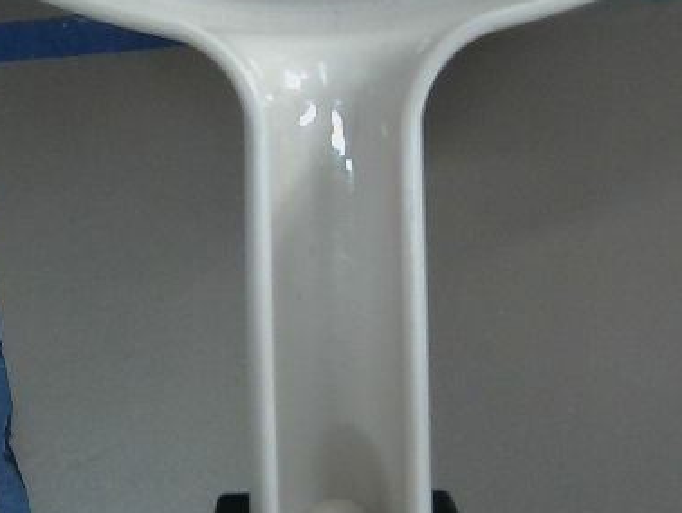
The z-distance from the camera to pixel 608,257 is 24 cm.
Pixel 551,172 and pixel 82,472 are 16 cm apart.
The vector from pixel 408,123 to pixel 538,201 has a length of 10 cm.
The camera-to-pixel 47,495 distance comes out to 24 cm.
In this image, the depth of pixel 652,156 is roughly 23 cm.
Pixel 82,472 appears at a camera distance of 24 cm.
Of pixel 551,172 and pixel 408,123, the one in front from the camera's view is pixel 408,123.
